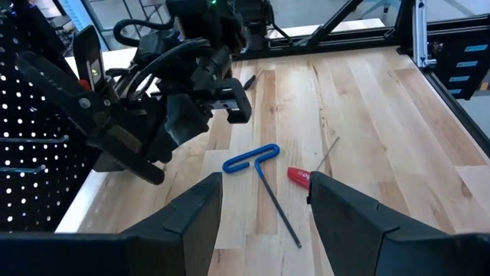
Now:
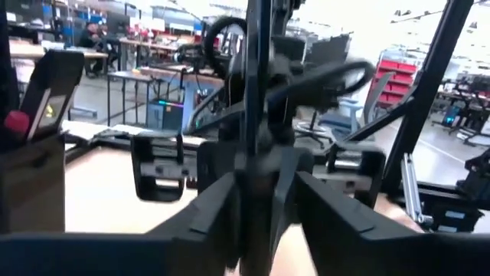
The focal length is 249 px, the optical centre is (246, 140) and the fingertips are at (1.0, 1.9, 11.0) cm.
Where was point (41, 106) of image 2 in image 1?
[89, 71]
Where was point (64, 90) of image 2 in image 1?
[95, 56]
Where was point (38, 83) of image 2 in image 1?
[80, 60]
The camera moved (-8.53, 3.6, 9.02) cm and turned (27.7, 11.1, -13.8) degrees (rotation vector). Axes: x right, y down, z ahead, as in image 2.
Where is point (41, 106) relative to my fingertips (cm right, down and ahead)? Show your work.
Match in image 1: (89, 71)
Lens distortion: small
Corrected for the turn = (89, 71) rotated by (-27.7, -11.1, 13.8) degrees = (32, 147)
Shift in y = 147 - 106 = 41 px
Pixels from centre = 147 - 140 = 7 px
Depth = (focal length × move down - pixels from centre × move ahead) / shift = (249 × 3.6 - 7 × 9.02) / 41 = (896.4 - 63.14) / 41 = 833.26 / 41 = 20.3 cm
Right of the camera ≈ -17.0 cm
Down from the camera ≈ -2.8 cm
Offset = (right, down, depth) - fingertips = (-17.0, -2.8, 20.3) - (1.0, 1.9, 11.0) = (-18.0, -4.7, 9.3) cm
Between the fingers? no
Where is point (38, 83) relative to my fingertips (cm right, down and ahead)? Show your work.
Match in image 1: (80, 60)
Lens distortion: small
Corrected for the turn = (80, 60) rotated by (-27.7, -11.1, 13.8) degrees = (29, 134)
Shift in y = 134 - 83 = 51 px
Pixels from centre = 134 - 140 = -6 px
Depth = (focal length × move down - pixels from centre × move ahead) / shift = (249 × 3.6 - (-6) × 9.02) / 51 = (896.4 - (-54.12)) / 51 = 950.52 / 51 = 18.6 cm
Right of the camera ≈ -15.8 cm
Down from the camera ≈ -4.3 cm
Offset = (right, down, depth) - fingertips = (-15.8, -4.3, 18.6) - (1.0, 1.9, 11.0) = (-16.8, -6.2, 7.6) cm
Between the fingers? no
